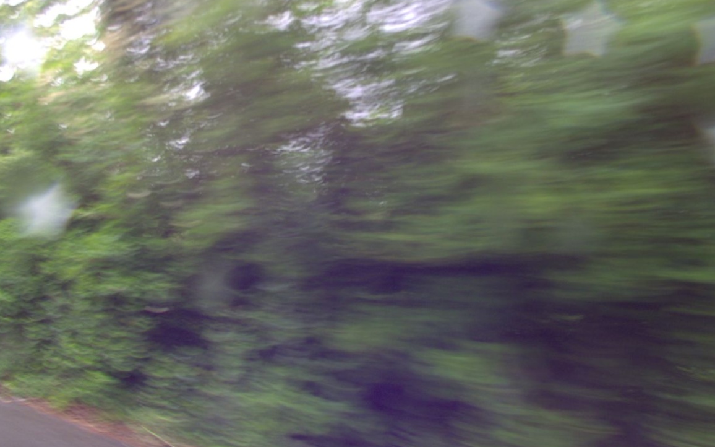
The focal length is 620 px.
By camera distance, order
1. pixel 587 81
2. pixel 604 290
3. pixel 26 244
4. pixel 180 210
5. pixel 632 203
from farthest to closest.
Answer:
pixel 26 244
pixel 180 210
pixel 604 290
pixel 587 81
pixel 632 203

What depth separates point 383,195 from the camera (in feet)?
10.8

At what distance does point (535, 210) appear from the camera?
2.56 m

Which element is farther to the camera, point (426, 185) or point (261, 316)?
point (261, 316)

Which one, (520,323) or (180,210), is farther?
(180,210)

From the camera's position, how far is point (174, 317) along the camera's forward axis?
17.4 ft

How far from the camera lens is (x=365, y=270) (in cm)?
370

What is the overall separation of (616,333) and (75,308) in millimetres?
4927

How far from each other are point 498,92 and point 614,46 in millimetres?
535

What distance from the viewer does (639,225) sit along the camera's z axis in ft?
8.07

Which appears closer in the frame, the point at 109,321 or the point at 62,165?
the point at 109,321

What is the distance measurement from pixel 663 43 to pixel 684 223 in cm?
76

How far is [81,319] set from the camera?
561 centimetres

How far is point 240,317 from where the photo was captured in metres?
4.97

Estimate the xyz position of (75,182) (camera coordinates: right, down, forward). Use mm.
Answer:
(-3356, -484, 7004)

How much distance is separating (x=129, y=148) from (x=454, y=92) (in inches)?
142

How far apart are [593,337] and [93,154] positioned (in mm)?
4840

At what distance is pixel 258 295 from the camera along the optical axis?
4939mm

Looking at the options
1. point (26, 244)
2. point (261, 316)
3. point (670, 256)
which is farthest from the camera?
point (26, 244)

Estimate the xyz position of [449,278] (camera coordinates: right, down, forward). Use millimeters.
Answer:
(457, 277, 3226)

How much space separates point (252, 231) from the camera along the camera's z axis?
11.8ft

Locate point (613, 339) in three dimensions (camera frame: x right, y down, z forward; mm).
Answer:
(1298, 586, 3366)

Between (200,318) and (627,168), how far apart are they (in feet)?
11.8
